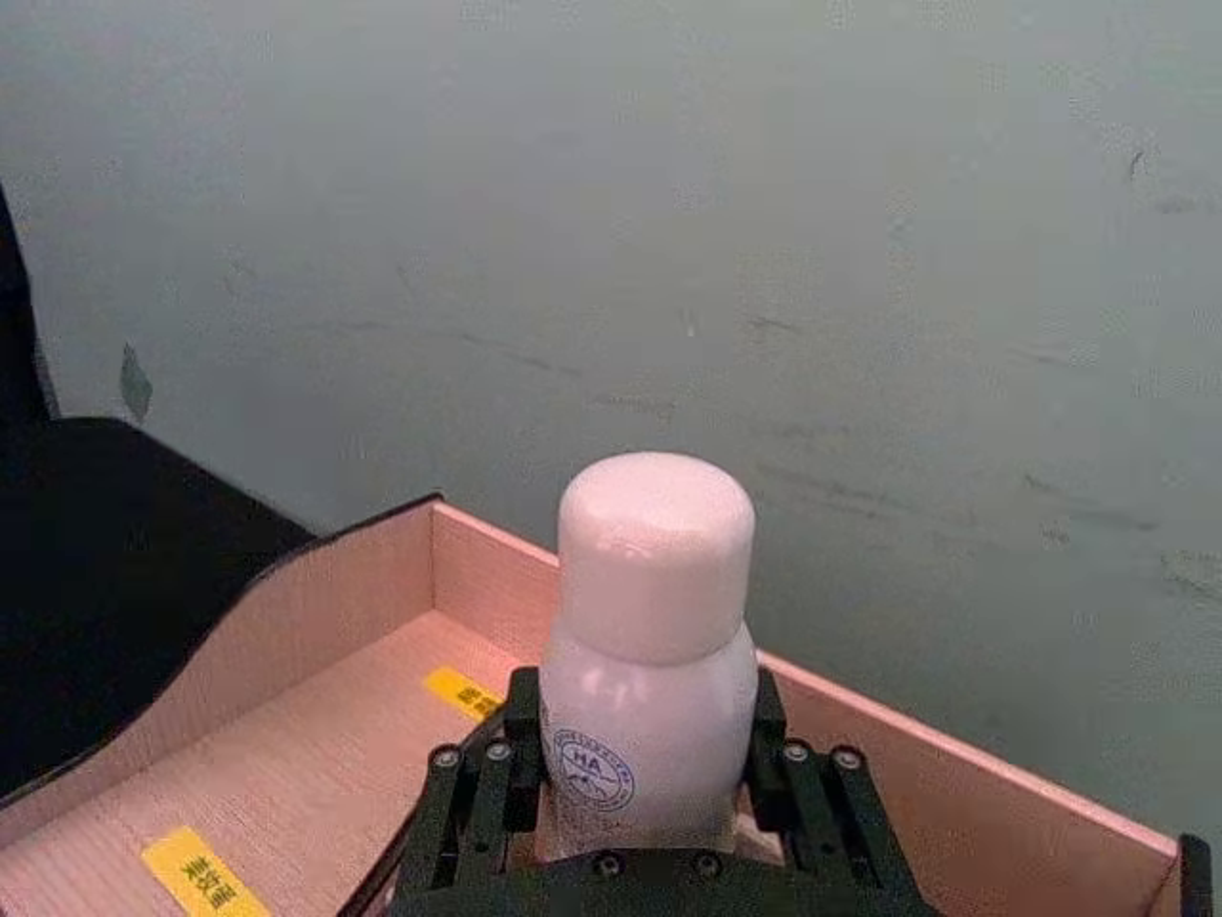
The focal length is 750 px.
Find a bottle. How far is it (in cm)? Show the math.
Pixel: (646, 673)
Edges: (545, 656), (754, 651)
Apparent size = √((754 − 545)² + (656 − 651)²) = 209 px
Physical size ≈ 3.8 cm
Distance from the camera = focal length × physical size / apparent size = 750 × 3.8 / 209 = 13.6 cm
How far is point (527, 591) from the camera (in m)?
0.299
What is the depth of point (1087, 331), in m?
0.234
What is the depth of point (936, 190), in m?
0.248
